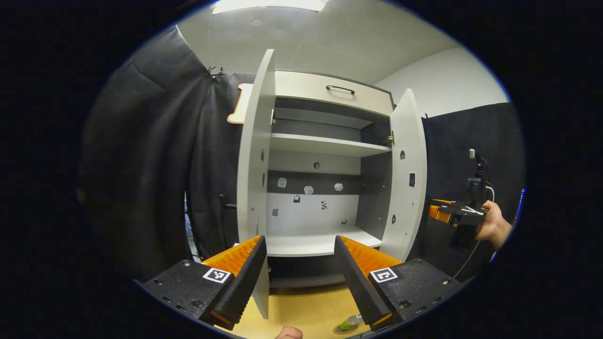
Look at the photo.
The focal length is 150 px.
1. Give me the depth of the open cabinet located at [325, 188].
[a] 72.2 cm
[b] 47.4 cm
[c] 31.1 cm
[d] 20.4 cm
[a]
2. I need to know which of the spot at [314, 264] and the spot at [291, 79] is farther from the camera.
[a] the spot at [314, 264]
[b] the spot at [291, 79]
[a]
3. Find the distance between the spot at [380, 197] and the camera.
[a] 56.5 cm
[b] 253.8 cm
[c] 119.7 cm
[a]
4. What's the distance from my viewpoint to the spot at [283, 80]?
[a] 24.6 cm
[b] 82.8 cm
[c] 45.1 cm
[c]
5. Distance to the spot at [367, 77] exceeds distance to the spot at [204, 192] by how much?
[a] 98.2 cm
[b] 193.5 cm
[a]
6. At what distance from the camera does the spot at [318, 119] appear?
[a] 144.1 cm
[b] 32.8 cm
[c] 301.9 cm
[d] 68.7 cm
[d]
